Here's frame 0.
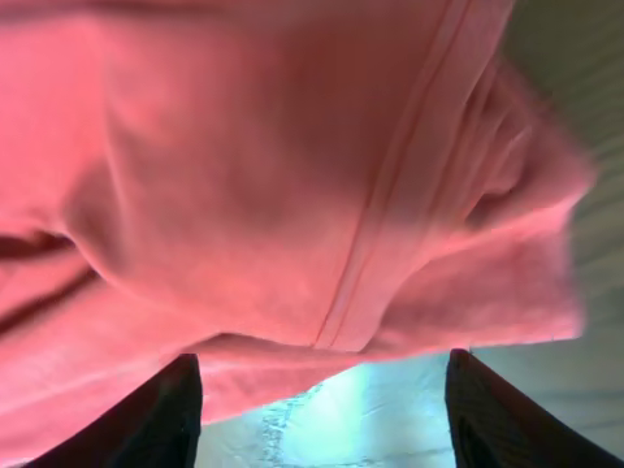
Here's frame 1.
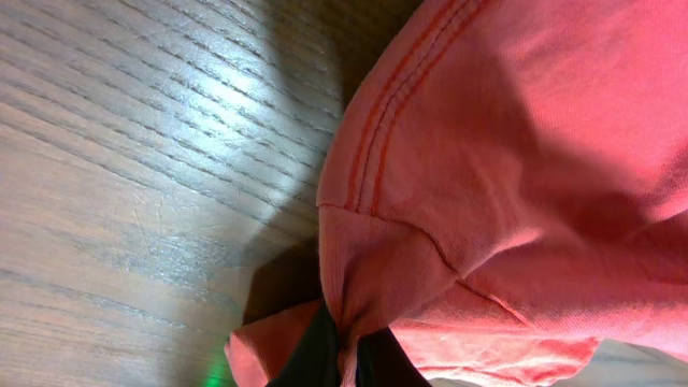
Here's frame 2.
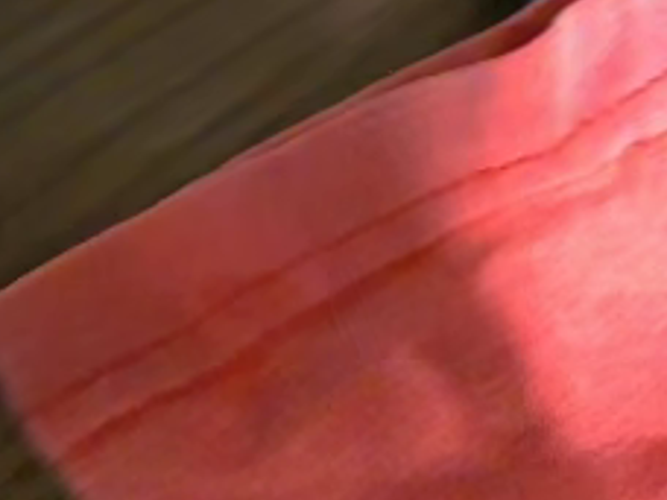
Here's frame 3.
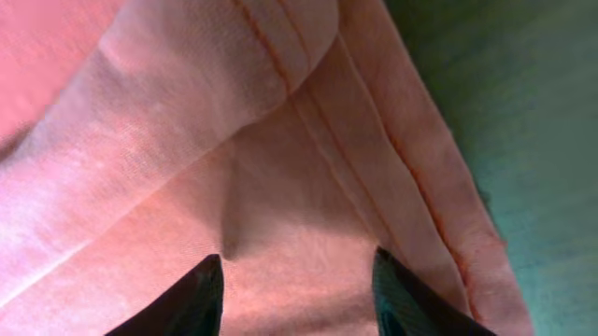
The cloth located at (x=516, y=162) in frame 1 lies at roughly 12.2 cm from the camera.
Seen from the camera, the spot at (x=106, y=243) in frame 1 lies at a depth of 13.5 cm.
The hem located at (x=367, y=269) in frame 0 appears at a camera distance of 15.6 cm.
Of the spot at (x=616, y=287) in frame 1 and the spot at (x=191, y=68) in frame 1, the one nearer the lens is the spot at (x=191, y=68) in frame 1.
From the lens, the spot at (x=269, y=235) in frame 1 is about 13.8 cm away.
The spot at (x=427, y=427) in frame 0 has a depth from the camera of 18.6 cm.
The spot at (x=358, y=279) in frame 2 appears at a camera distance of 10.9 cm.
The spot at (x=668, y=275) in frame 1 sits 15.6 cm from the camera.
